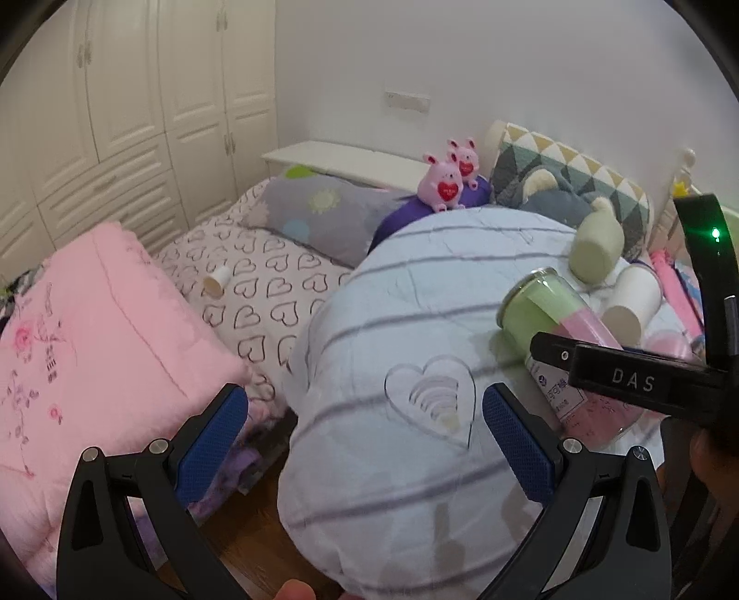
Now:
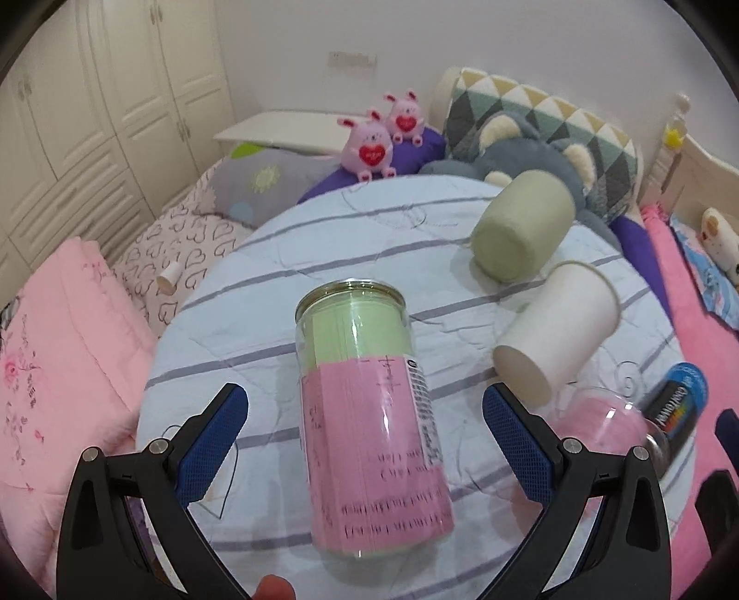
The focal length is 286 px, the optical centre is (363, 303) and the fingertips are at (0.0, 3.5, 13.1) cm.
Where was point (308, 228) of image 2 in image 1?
[458, 231]
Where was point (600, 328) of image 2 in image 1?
[655, 304]
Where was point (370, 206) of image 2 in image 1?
[494, 224]
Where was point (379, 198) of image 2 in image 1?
[497, 220]
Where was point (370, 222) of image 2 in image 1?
[500, 234]
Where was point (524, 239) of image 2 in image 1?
[607, 253]
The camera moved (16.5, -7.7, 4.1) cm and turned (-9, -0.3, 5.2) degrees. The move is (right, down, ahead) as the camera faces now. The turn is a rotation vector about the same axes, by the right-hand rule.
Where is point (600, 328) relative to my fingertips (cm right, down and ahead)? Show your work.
In image 1: (655, 304)
Lens distortion: too large to triangulate
Estimated depth ≈ 14.2 cm
Right of the camera ≈ 16.0 cm
Down from the camera ≈ 1.7 cm
From the fingertips = (right, down, depth) − fingertips = (16.0, 1.7, 14.2) − (0.0, 3.5, 13.1) = (16.0, -1.8, 1.1) cm
If I closed now, would that point be between the fingertips? no
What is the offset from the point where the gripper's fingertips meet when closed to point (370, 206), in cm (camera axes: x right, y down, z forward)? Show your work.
In image 1: (494, 224)
Lens distortion: too large to triangulate
Estimated depth ≈ 29.5 cm
Right of the camera ≈ 0.8 cm
Down from the camera ≈ -10.5 cm
From the fingertips = (right, down, depth) − fingertips = (0.8, -10.5, 29.5) − (0.0, 3.5, 13.1) = (0.8, -14.0, 16.4) cm
If I closed now, would that point be between the fingertips? no
